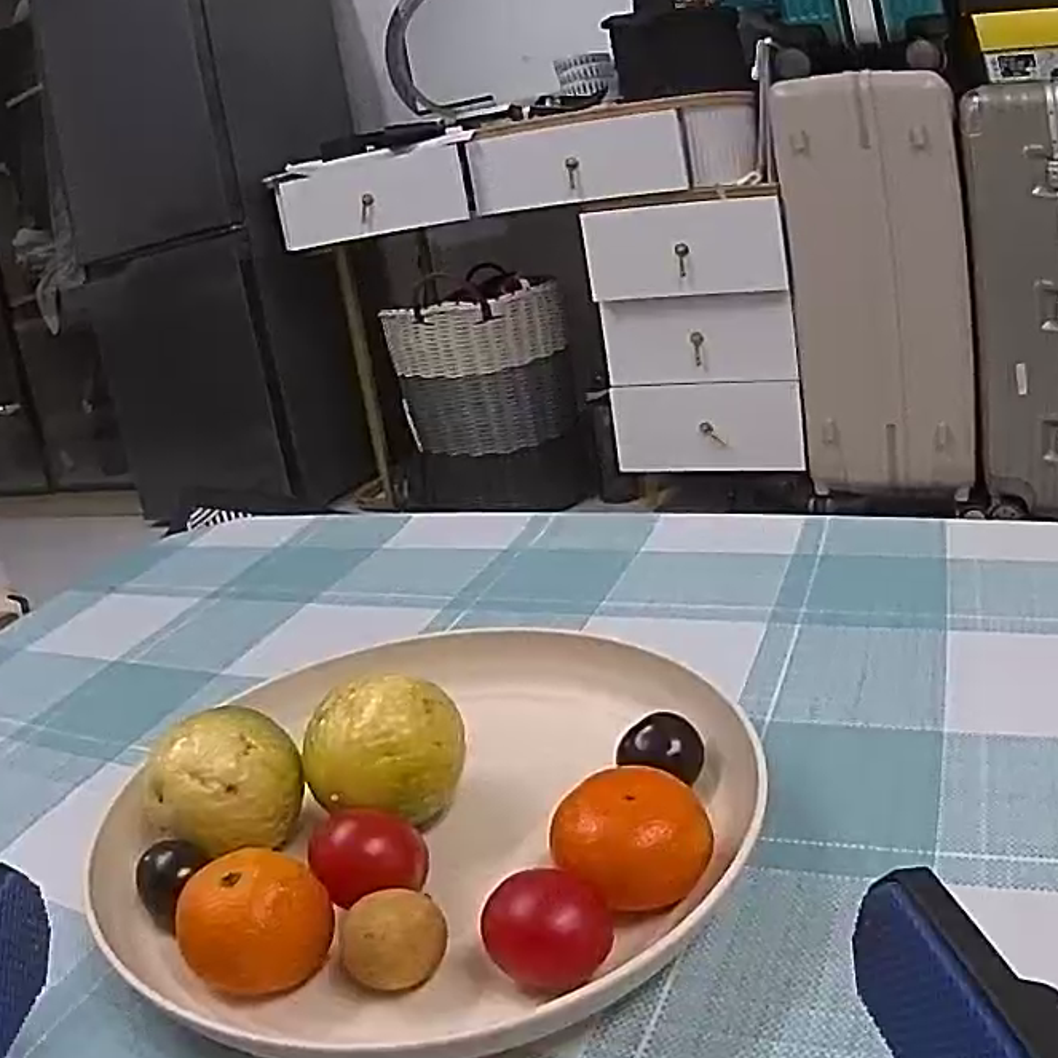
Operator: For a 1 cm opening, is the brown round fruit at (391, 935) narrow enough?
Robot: no
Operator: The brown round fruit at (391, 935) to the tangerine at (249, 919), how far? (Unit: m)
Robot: roughly 0.035 m
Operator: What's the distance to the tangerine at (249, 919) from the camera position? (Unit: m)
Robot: Maybe 0.230 m.
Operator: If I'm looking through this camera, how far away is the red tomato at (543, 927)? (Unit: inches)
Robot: It's 8.7 in away.
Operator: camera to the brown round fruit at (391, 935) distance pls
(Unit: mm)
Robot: 231 mm.
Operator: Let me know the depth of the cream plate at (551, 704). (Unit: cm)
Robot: I'd estimate 35.0 cm.
